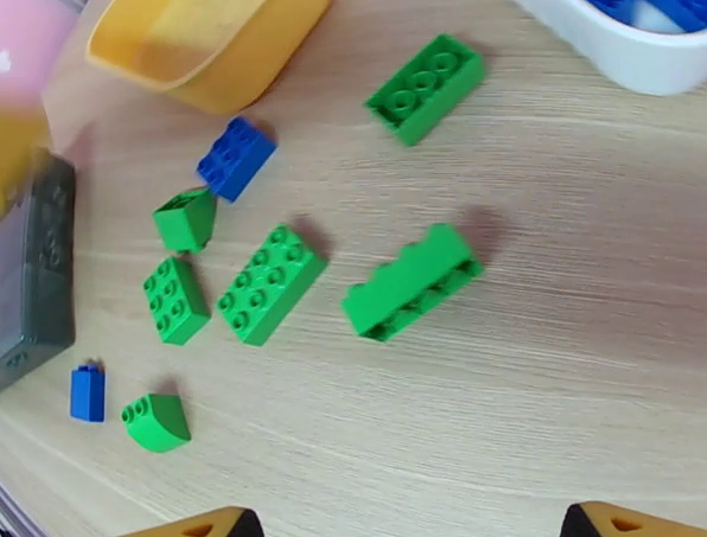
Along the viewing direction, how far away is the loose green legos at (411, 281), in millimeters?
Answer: It's roughly 221 mm from the lens.
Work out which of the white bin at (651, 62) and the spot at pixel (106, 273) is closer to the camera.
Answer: The closer one is the white bin at (651, 62).
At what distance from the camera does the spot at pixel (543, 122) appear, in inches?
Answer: It's roughly 9.6 in from the lens.
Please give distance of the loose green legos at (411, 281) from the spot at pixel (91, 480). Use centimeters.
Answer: Looks like 31.5 cm.
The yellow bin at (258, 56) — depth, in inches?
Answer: It's roughly 11.9 in from the lens.
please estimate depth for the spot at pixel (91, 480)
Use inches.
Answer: 13.2 in from the camera.
